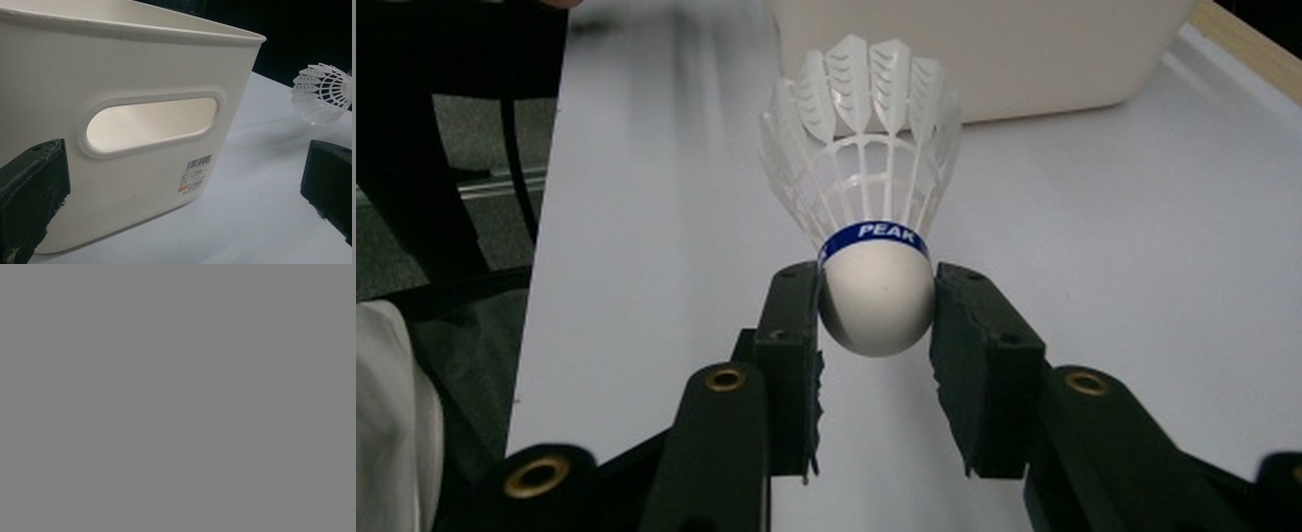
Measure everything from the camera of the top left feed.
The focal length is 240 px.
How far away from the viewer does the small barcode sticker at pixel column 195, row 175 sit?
204 mm

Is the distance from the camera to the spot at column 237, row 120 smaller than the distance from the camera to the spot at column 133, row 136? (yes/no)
no

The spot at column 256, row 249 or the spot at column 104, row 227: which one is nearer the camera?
the spot at column 104, row 227

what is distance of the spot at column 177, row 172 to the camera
187 mm

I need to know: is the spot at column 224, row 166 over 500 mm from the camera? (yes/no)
no

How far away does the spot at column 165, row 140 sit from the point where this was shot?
159 mm

